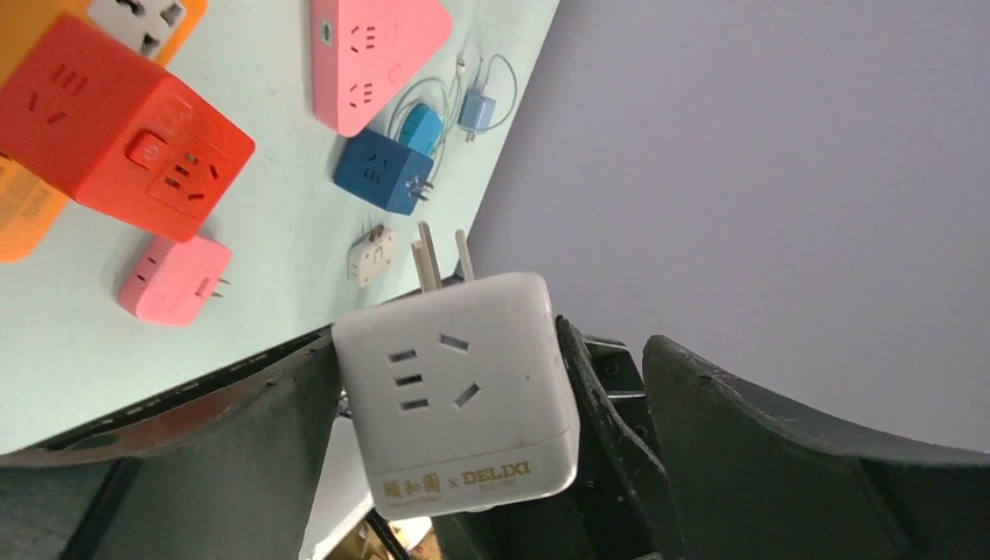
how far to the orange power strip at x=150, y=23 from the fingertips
22.7 centimetres
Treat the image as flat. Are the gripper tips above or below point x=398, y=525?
above
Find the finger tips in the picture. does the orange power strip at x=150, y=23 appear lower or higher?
higher
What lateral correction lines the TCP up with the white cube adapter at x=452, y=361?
1.0 centimetres to the left
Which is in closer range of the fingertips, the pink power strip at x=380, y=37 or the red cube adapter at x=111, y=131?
the red cube adapter
